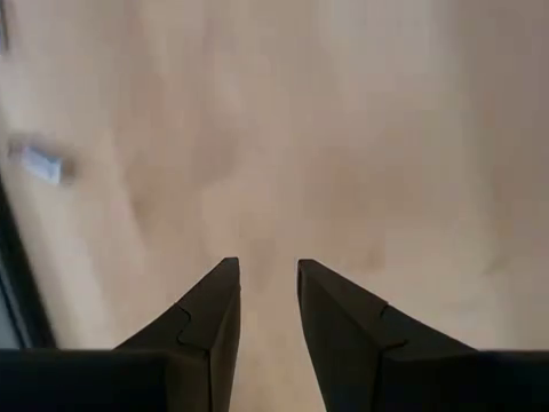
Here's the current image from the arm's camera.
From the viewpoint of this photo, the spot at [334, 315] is 8 cm away.
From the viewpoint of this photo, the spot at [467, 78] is 16 cm away.
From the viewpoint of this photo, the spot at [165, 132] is 21 cm away.
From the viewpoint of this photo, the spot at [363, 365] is 7 cm away.
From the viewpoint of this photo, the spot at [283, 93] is 19 cm away.
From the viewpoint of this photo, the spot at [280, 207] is 20 cm away.
